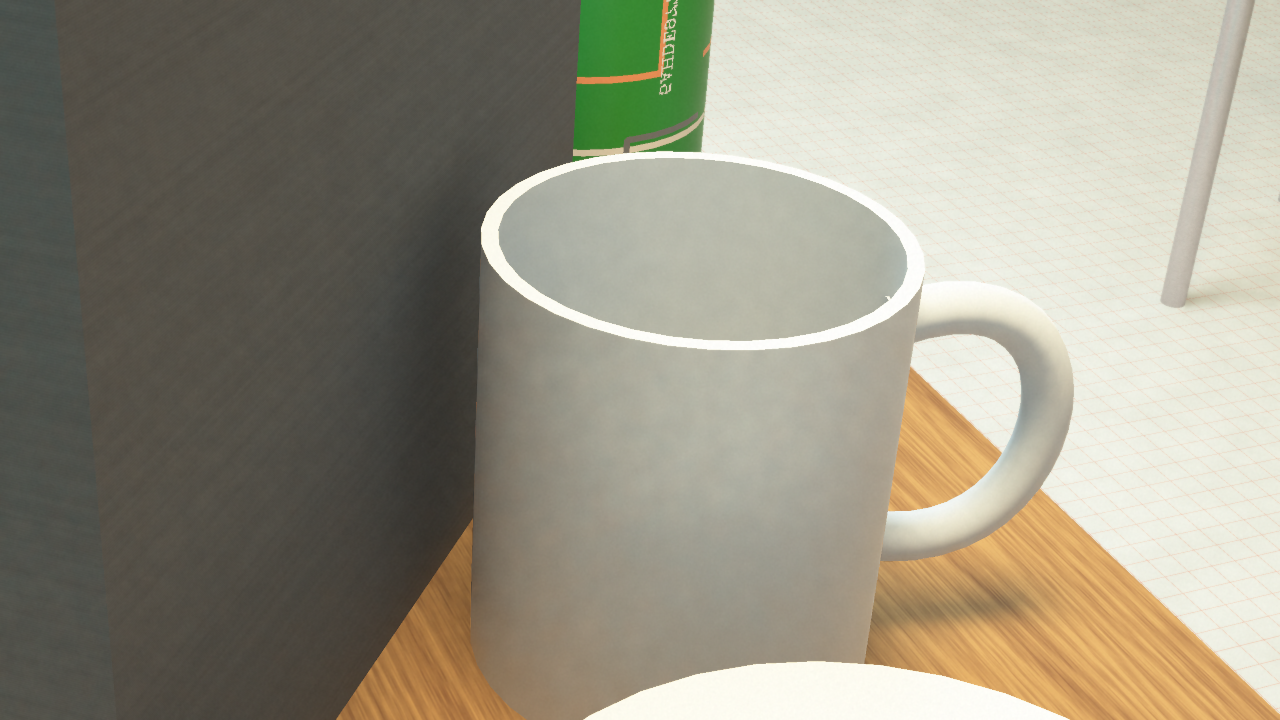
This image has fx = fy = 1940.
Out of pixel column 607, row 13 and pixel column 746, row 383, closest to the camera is pixel column 746, row 383.
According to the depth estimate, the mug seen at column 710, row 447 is 32 cm from the camera.
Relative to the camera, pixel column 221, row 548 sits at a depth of 29 cm.
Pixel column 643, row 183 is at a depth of 37 cm.
